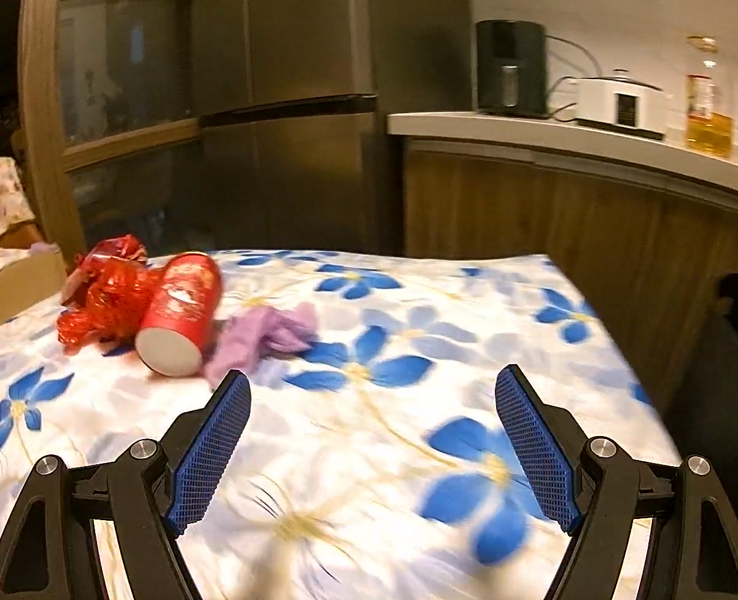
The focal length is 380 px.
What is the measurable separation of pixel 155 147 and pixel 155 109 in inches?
5.85

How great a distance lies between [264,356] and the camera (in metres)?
0.28

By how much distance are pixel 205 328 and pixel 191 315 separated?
0.65 inches

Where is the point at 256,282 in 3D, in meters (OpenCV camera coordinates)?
(-0.125, -0.019, 0.403)

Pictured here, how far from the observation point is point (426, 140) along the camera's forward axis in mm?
811

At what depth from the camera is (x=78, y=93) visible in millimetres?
771

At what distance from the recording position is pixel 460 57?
103.5cm

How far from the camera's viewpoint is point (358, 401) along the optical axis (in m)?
0.24

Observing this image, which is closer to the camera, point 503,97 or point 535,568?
point 535,568

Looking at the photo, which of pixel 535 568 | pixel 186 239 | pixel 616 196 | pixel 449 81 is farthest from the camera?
pixel 186 239

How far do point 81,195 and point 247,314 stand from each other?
1.09 m

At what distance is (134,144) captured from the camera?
0.98 meters

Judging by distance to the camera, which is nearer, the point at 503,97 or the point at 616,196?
the point at 616,196

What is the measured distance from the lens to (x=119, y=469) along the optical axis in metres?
0.06

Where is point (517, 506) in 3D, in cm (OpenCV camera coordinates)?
(7.8, 11.1, 16.5)

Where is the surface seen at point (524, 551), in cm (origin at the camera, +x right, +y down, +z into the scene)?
(7.5, 12.4, 14.1)

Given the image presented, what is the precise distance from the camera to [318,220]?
946 mm

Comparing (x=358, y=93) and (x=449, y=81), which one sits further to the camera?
(x=449, y=81)

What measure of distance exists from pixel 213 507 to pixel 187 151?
4.360 feet

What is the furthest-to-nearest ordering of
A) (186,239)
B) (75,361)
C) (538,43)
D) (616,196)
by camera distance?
(186,239) > (538,43) > (616,196) > (75,361)

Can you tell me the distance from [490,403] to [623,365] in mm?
148

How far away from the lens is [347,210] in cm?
87.8

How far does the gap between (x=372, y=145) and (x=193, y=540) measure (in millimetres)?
822
